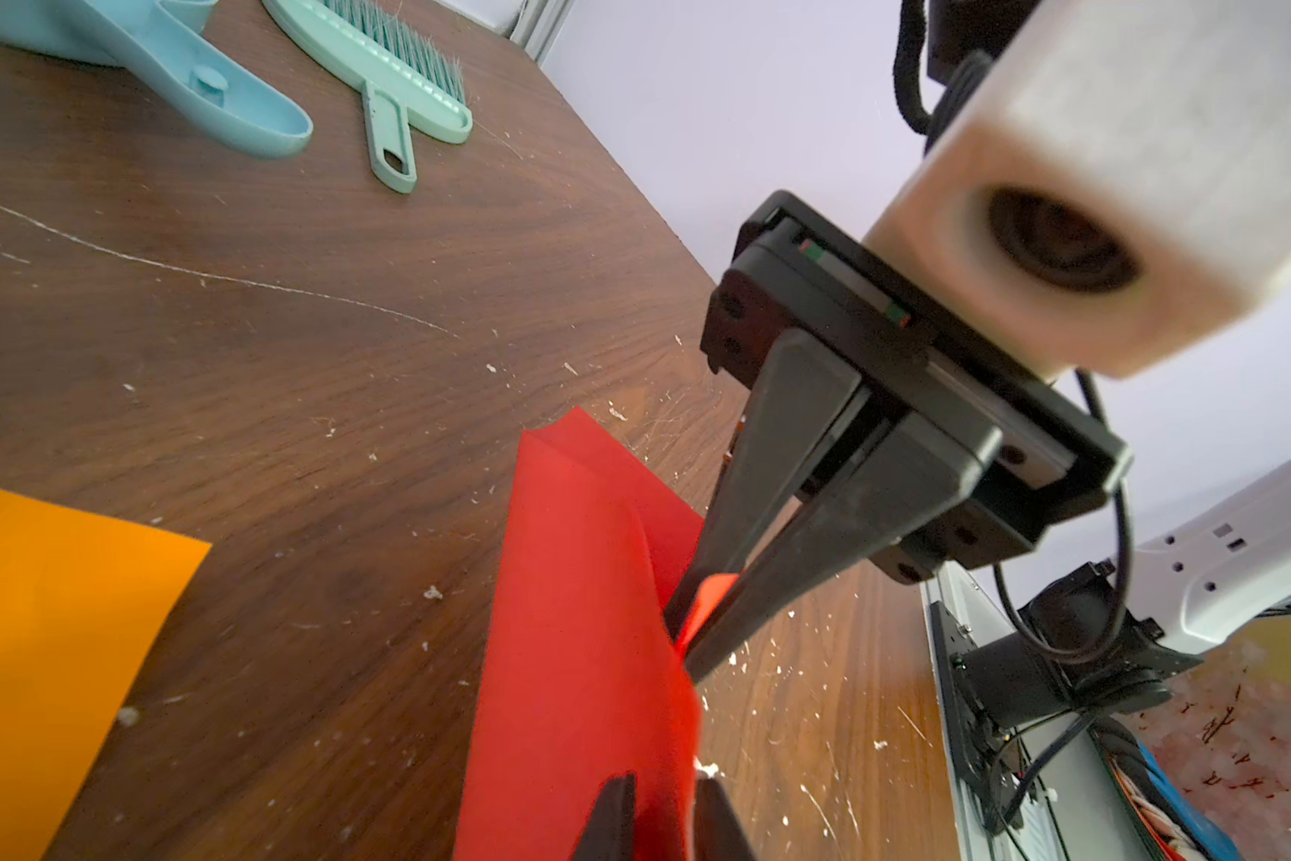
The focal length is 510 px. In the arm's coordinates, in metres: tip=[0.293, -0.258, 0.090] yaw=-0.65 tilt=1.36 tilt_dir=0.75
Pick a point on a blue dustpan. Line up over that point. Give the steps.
Blue dustpan: pixel (140, 36)
Spot straight below the gripper: (657, 787)
Gap right in the image ≈ -0.187 m
Gap up in the image ≈ 0.178 m
Image right, in the arm's axes = (cos(yaw), sin(yaw)) = (cos(-0.65), sin(-0.65)) = (0.796, -0.605)
Image up, in the arm's axes = (-sin(yaw), cos(yaw)) = (0.605, 0.796)
Move = gap right · image right + gap up · image up = -0.187 · (0.796, -0.605) + 0.178 · (0.605, 0.796) = (-0.041, 0.255) m
Goal = tip + move = (0.293, -0.258) + (-0.041, 0.255) = (0.252, -0.003) m
Length of the move = √((-0.041)² + 0.255²) = 0.258 m
Lined up before the move (within 0.02 m)? 0.258 ≥ 0.02, so no
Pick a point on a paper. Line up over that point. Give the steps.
Paper: pixel (54, 588)
Spot straight below the gripper: (657, 787)
Gap right in the image ≈ -0.111 m
Gap up in the image ≈ 0.032 m
Image right, in the arm's axes = (cos(yaw), sin(yaw)) = (cos(-0.65), sin(-0.65)) = (0.796, -0.605)
Image up, in the arm's axes = (-sin(yaw), cos(yaw)) = (0.605, 0.796)
Move = gap right · image right + gap up · image up = -0.111 · (0.796, -0.605) + 0.032 · (0.605, 0.796) = (-0.069, 0.093) m
Goal = tip + move = (0.293, -0.258) + (-0.069, 0.093) = (0.224, -0.165) m
Length of the move = √((-0.069)² + 0.093²) = 0.116 m
Lined up before the move (within 0.02 m)? 0.116 ≥ 0.02, so no
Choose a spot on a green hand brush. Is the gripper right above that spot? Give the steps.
Green hand brush: pixel (353, 36)
Spot straight below the gripper: (657, 787)
Gap right in the image ≈ -0.195 m
Gap up in the image ≈ 0.363 m
Image right, in the arm's axes = (cos(yaw), sin(yaw)) = (cos(-0.65), sin(-0.65)) = (0.796, -0.605)
Image up, in the arm's axes = (-sin(yaw), cos(yaw)) = (0.605, 0.796)
Move = gap right · image right + gap up · image up = -0.195 · (0.796, -0.605) + 0.363 · (0.605, 0.796) = (0.064, 0.407) m
Goal = tip + move = (0.293, -0.258) + (0.064, 0.407) = (0.357, 0.149) m
Length of the move = √(0.064² + 0.407²) = 0.412 m
Lined up (within 0.02 m)? 0.412 ≥ 0.02, so no
